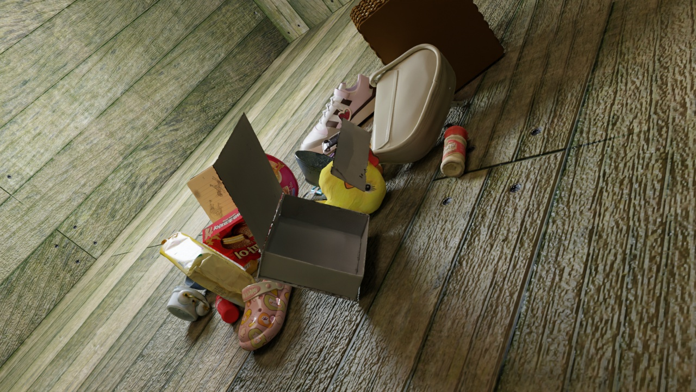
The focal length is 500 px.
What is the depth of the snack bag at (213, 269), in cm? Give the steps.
Edges: (163, 241), (243, 288)
Real size ~ 19.7 cm
Apparent size = sqrt((243 - 163)**2 + (288 - 241)**2) = 93 px
Depth = focal length * real size / apparent size = 500 * 19.7 / 93 = 105.9 cm
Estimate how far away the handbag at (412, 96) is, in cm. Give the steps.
Edges: (413, 47), (412, 162)
Real size ~ 23.5 cm
Apparent size = sqrt((413 - 412)**2 + (162 - 47)**2) = 115 px
Depth = focal length * real size / apparent size = 500 * 23.5 / 115 = 102.2 cm
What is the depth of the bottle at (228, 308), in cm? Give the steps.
Edges: (214, 303), (239, 316)
Real size ~ 5.9 cm
Apparent size = sqrt((239 - 214)**2 + (316 - 303)**2) = 28 px
Depth = focal length * real size / apparent size = 500 * 5.9 / 28 = 105.4 cm
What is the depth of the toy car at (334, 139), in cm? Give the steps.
Edges: (322, 151), (354, 123)
Real size ~ 11.1 cm
Apparent size = sqrt((354 - 322)**2 + (151 - 123)**2) = 43 px
Depth = focal length * real size / apparent size = 500 * 11.1 / 43 = 129.1 cm
